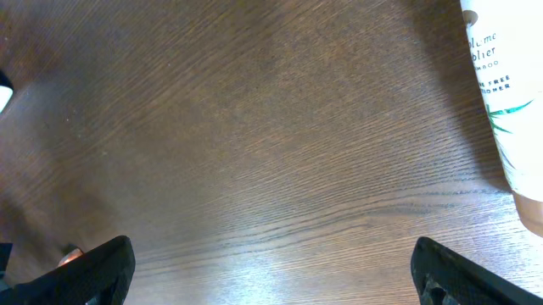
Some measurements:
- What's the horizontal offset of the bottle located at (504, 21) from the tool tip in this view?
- right by 10.2 cm
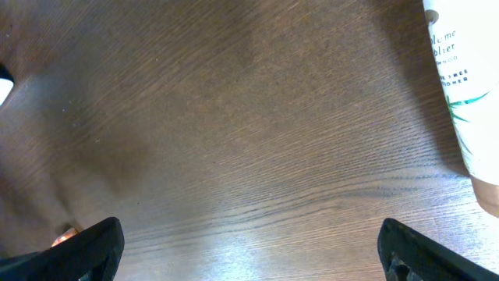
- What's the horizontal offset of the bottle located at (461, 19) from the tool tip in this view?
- right by 10.2 cm
